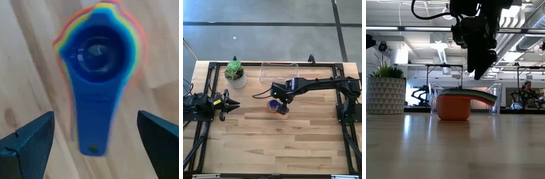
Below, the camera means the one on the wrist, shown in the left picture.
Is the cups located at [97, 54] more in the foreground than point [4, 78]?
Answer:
yes
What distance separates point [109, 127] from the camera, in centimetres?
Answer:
about 15.1 cm
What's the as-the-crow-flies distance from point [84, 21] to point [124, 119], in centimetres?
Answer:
about 13.5 cm
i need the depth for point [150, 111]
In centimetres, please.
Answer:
about 21.3 cm
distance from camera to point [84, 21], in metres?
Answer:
about 0.139 m
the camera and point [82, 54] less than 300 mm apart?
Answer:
yes
